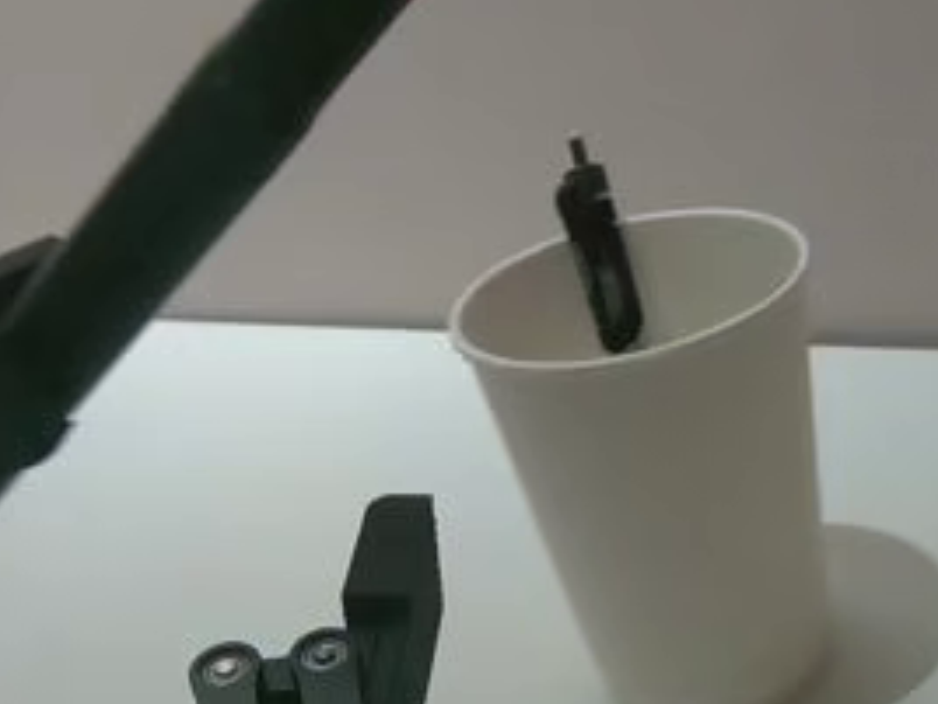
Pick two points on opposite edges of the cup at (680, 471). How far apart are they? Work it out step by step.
True size ≈ 7.1 cm
Edges: (518, 481), (815, 463)
Size in the image = √((815 - 518)² + (481 - 463)²) = 298 px
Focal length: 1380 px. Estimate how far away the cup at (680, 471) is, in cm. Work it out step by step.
Distance = focal length · true size / size in the image = 1380 · 7.1 / 298 = 32.9 cm
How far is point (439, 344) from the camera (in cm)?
61.3
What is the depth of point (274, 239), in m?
0.660
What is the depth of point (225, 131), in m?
0.163
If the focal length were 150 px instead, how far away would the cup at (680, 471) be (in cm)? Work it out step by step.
Distance = focal length · true size / size in the image = 150 · 7.1 / 298 = 3.6 cm
